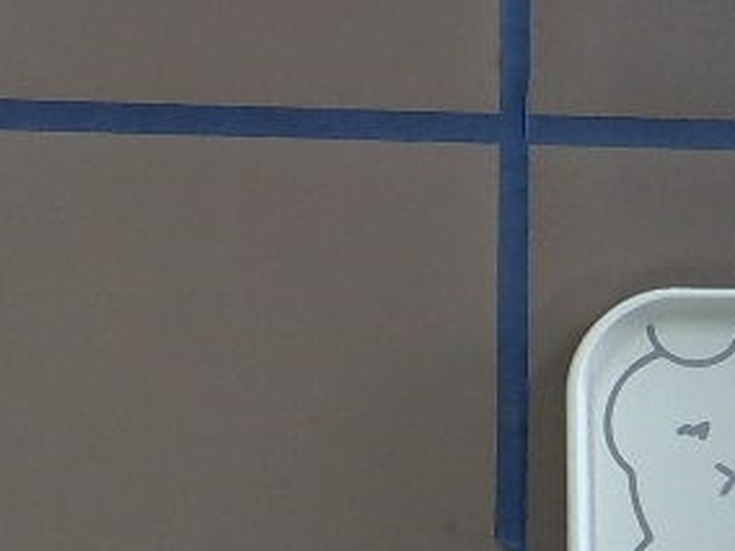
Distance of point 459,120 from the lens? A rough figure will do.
Roughly 39 cm
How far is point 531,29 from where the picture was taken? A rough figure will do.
Roughly 39 cm
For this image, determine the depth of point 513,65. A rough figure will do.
Roughly 39 cm
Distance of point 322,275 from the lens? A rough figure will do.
Roughly 38 cm
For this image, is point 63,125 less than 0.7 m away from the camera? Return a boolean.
True
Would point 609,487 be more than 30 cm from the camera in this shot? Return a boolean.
True
